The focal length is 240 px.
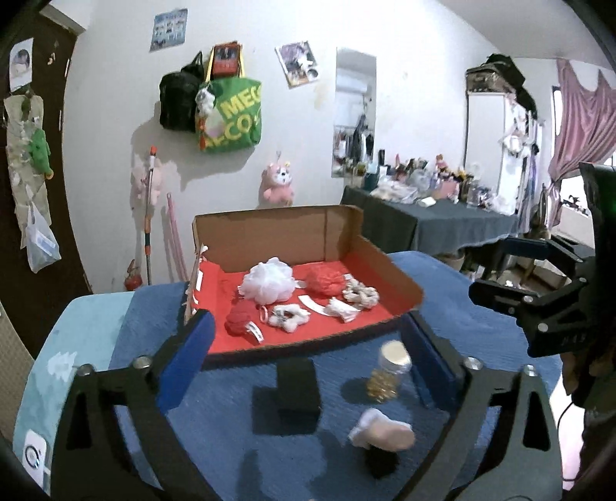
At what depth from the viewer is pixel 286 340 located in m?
0.337

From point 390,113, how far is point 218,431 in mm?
1753

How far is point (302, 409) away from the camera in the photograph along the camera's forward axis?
0.591 ft

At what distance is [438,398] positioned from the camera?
0.211 feet

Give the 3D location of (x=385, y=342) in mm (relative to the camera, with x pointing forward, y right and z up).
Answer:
(339, 126, -152)

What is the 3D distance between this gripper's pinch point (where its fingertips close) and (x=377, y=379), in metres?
0.185

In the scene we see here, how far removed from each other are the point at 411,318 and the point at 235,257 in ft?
1.471

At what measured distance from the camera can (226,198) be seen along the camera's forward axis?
1283 mm

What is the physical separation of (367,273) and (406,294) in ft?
0.400

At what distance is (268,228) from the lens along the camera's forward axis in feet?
1.638

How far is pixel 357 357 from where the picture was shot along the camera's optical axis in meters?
0.315

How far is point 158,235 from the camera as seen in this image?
4.007ft

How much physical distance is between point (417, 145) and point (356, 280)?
153.1 cm

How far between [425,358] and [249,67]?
143.3cm

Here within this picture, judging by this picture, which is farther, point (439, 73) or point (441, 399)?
point (439, 73)

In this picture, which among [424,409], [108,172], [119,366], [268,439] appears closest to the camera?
[268,439]

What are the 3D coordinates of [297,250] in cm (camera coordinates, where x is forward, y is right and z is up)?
(54.0, -1.9, -1.0)

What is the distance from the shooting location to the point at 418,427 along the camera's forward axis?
197mm

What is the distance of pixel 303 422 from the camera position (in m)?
0.187

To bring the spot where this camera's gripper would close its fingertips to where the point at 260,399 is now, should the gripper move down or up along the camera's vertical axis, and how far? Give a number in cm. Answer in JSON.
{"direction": "down", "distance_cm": 15.3}

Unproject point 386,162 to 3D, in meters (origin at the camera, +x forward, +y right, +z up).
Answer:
(1.508, 0.557, 0.574)

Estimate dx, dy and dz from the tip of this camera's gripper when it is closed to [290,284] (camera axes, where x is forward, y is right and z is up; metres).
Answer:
(0.277, -0.027, -0.032)

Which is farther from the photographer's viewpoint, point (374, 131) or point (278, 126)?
point (374, 131)

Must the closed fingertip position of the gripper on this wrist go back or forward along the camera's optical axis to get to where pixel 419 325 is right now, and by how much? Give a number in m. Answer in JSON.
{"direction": "back", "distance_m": 0.038}

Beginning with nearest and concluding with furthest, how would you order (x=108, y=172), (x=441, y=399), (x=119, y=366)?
(x=441, y=399) → (x=119, y=366) → (x=108, y=172)

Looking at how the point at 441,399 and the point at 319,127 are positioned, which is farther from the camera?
the point at 319,127

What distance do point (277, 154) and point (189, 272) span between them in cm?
89.8
